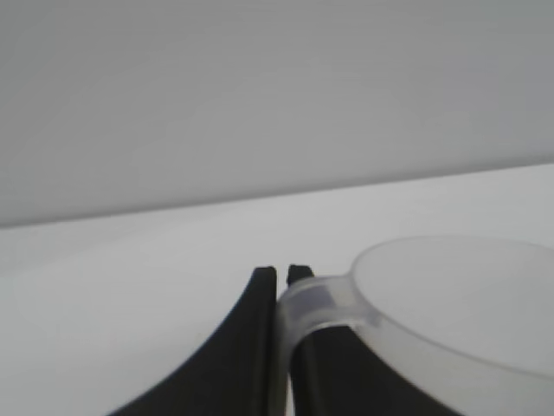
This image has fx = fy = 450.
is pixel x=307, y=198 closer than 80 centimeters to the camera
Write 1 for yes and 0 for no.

1

